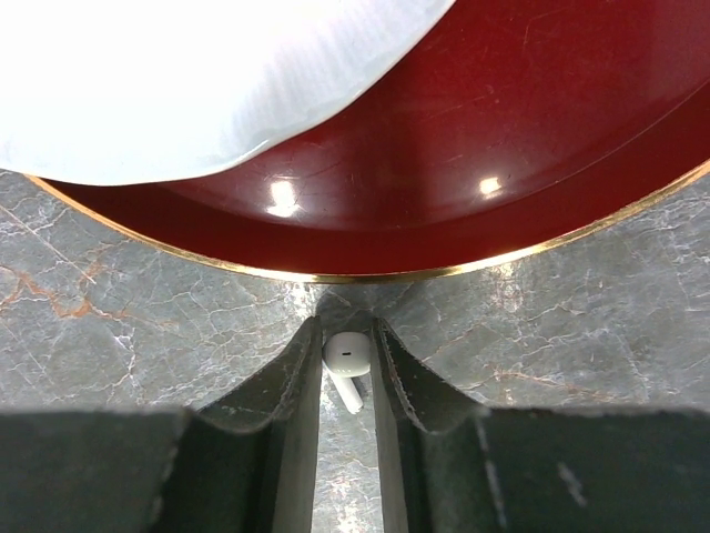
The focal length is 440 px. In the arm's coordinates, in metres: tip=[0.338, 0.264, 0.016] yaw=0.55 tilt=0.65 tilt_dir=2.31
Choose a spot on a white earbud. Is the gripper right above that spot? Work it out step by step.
White earbud: at (350, 358)
Spot straight below the gripper: (349, 323)
Offset right in the picture ≈ 0.001 m
Offset up in the picture ≈ -0.011 m
Picture right, in the arm's axes = (cos(yaw), sin(yaw)) = (cos(0.55), sin(0.55)) = (0.853, 0.523)
Picture up, in the arm's axes = (-sin(yaw), cos(yaw)) = (-0.523, 0.853)
Move = offset right · picture right + offset up · picture up = 0.001 · (0.853, 0.523) + (-0.011) · (-0.523, 0.853) = (0.007, -0.009) m
Goal = tip + move = (0.338, 0.264) + (0.007, -0.009) = (0.345, 0.255) m
Distance to move = √(0.007² + (-0.009)²) = 0.011 m
Lined up (within 0.02 m)? 0.011 < 0.02, so yes
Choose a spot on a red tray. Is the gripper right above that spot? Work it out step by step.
Red tray: at (499, 133)
Spot straight below the gripper: (349, 323)
Offset right in the picture ≈ 0.047 m
Offset up in the picture ≈ 0.063 m
Picture right, in the arm's axes = (cos(yaw), sin(yaw)) = (cos(0.55), sin(0.55)) = (0.853, 0.523)
Picture up, in the arm's axes = (-sin(yaw), cos(yaw)) = (-0.523, 0.853)
Move = offset right · picture right + offset up · picture up = 0.047 · (0.853, 0.523) + 0.063 · (-0.523, 0.853) = (0.007, 0.078) m
Goal = tip + move = (0.338, 0.264) + (0.007, 0.078) = (0.345, 0.342) m
Distance to move = √(0.007² + 0.078²) = 0.078 m
Lined up (within 0.02 m)? 0.078 ≥ 0.02, so no
